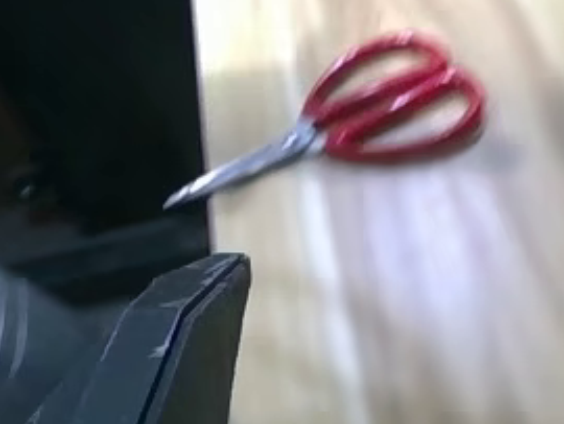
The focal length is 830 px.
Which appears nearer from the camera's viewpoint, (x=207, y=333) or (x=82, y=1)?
(x=207, y=333)

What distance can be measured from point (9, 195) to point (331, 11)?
98.6cm

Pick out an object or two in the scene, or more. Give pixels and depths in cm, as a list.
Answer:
- red-handled scissors [379, 103]: 43.5 cm

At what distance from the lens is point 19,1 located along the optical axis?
97.7 cm

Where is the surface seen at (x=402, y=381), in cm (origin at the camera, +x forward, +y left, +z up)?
(32.2, -4.7, -6.7)

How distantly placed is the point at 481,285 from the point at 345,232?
6.9 cm

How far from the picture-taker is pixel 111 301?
119.0 centimetres

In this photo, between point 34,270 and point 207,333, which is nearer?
point 207,333

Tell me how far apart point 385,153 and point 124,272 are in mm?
787

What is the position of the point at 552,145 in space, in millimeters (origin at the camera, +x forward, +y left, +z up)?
(394, -133, 33)

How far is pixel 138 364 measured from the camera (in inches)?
3.86

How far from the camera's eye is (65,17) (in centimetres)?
99.7

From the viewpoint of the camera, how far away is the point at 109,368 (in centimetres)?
9.8

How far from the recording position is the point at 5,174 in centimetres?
140.5

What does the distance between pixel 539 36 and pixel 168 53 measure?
0.653 m

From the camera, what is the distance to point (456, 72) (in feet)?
1.425

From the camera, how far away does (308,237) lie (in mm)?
383

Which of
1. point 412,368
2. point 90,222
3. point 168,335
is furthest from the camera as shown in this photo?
point 90,222
